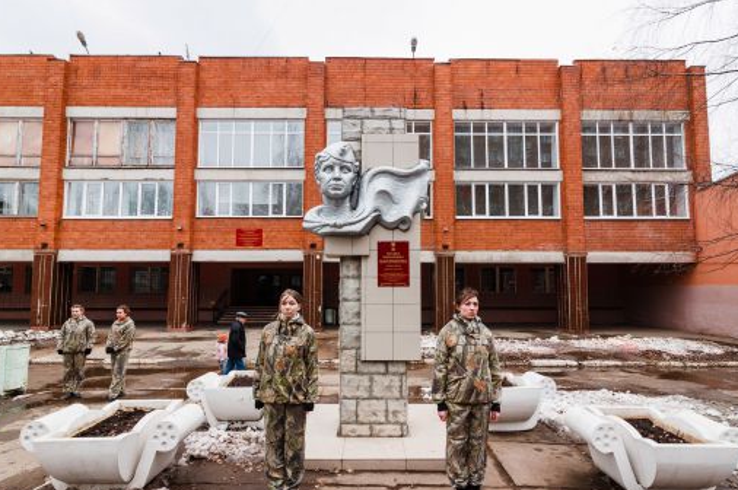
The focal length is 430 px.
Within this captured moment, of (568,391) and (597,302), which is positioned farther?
(597,302)

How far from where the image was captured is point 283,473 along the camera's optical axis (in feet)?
12.9

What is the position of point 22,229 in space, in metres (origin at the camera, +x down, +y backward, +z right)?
(-0.68, -20.05, -15.92)

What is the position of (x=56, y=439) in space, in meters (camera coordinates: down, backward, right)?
(1.72, -3.76, -2.76)

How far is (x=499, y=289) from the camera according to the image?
2517 cm

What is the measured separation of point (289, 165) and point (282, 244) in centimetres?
383

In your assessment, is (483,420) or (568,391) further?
(568,391)

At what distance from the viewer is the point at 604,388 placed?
8.83 m

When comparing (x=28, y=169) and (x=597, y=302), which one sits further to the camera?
(x=597, y=302)

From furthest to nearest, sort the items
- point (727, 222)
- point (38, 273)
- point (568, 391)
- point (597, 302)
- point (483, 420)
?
point (597, 302) → point (38, 273) → point (568, 391) → point (727, 222) → point (483, 420)

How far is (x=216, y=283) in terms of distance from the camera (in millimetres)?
25400

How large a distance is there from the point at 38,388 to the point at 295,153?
14475 mm

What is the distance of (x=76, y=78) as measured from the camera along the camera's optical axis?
20829mm

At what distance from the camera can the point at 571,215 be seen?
65.6ft

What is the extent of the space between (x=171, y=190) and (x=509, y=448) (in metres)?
19.5

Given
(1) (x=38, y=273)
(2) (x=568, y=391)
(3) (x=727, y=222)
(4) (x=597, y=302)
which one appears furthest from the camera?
(4) (x=597, y=302)

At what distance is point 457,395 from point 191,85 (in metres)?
21.2

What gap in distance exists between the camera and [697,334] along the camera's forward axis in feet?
62.0

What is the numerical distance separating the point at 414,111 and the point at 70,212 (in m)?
16.9

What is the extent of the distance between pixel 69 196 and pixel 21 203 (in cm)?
222

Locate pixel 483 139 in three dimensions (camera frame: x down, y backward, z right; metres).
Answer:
(-5.10, -20.98, 5.57)

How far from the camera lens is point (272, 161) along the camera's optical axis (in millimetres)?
20904

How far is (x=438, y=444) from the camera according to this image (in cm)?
514
